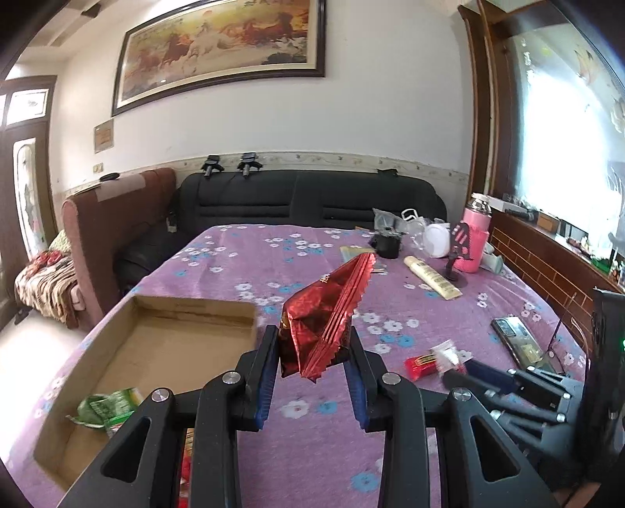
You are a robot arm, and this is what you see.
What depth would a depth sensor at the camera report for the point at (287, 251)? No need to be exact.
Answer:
Depth: 56 centimetres.
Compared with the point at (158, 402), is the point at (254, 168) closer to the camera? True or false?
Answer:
false
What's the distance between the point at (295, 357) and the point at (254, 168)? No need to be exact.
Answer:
roughly 167 centimetres
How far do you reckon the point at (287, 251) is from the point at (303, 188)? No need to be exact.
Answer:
About 100 centimetres apart.
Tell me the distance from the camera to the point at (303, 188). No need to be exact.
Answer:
145 centimetres, roughly.
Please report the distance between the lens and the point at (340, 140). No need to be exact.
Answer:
Its depth is about 153 centimetres.
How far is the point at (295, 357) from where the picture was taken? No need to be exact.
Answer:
It's 9 centimetres away.
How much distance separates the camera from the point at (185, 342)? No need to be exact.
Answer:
Close to 28 centimetres.
